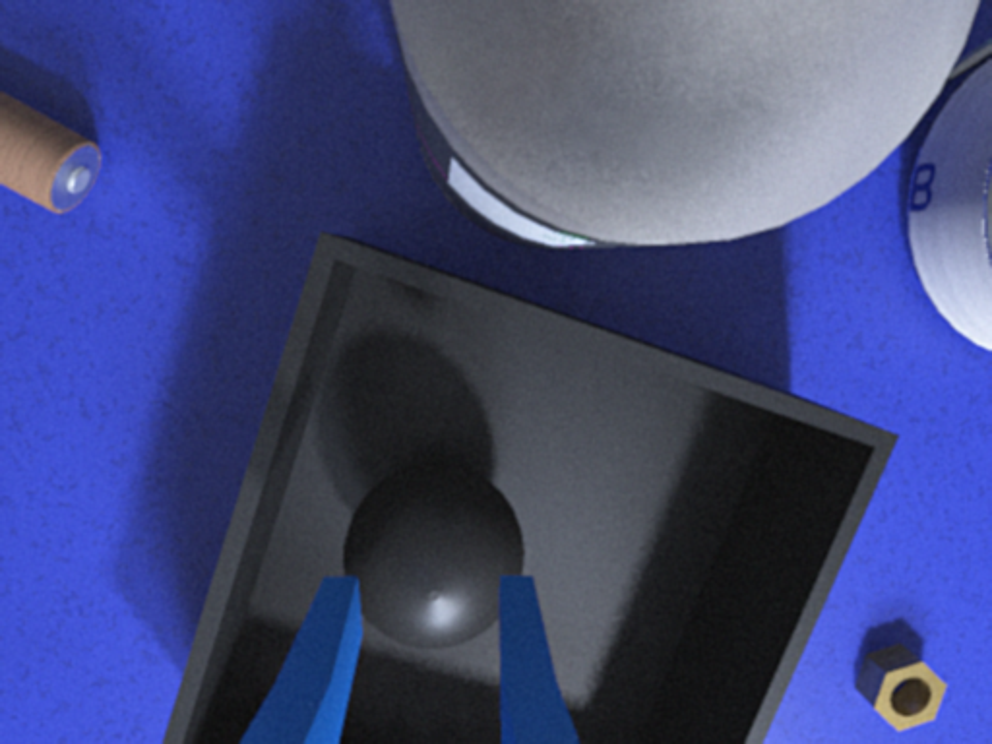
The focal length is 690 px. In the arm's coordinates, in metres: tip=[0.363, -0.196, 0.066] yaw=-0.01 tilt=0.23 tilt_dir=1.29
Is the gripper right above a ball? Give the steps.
Ball: at (433, 555)
Where the gripper would land: (430, 569)
Error right in the image ~ 0.000 m
Error up in the image ~ 0.002 m
Image right, in the arm's axes = (cos(yaw), sin(yaw)) = (cos(-0.01), sin(-0.01)) = (1.000, -0.010)
Image up, in the arm's axes = (-sin(yaw), cos(yaw)) = (0.010, 1.000)
Move = error right * image right + error up * image up = 0.000 * (1.000, -0.010) + 0.002 * (0.010, 1.000) = (0.000, 0.002) m
Goal = tip + move = (0.363, -0.196) + (0.000, 0.002) = (0.363, -0.194) m
Distance to move = sqrt(0.000**2 + 0.002**2) = 0.002 m
Lined up (within 0.02 m)? 0.002 < 0.02, so yes
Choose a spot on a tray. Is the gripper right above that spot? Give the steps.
Tray: at (603, 487)
Where the gripper would land: (430, 569)
Error right in the image ~ 0.046 m
Error up in the image ~ 0.001 m
Image right, in the arm's axes = (cos(yaw), sin(yaw)) = (cos(-0.01), sin(-0.01)) = (1.000, -0.010)
Image up, in the arm's axes = (-sin(yaw), cos(yaw)) = (0.010, 1.000)
Move = error right * image right + error up * image up = 0.046 * (1.000, -0.010) + 0.001 * (0.010, 1.000) = (0.046, 0.001) m
Goal = tip + move = (0.363, -0.196) + (0.046, 0.001) = (0.409, -0.195) m
Distance to move = sqrt(0.046**2 + 0.001**2) = 0.046 m
Lined up (within 0.02 m)? 0.046 >= 0.02, so no
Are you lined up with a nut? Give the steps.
Nut: at (909, 696)
Where the gripper would land: (430, 569)
Error right in the image ~ 0.141 m
Error up in the image ~ -0.066 m
Image right, in the arm's axes = (cos(yaw), sin(yaw)) = (cos(-0.01), sin(-0.01)) = (1.000, -0.010)
Image up, in the arm's axes = (-sin(yaw), cos(yaw)) = (0.010, 1.000)
Move = error right * image right + error up * image up = 0.141 * (1.000, -0.010) + (-0.066) * (0.010, 1.000) = (0.140, -0.067) m
Goal = tip + move = (0.363, -0.196) + (0.140, -0.067) = (0.503, -0.263) m
Distance to move = sqrt(0.140**2 + (-0.067)**2) = 0.155 m
Lined up (within 0.02 m)? 0.155 >= 0.02, so no
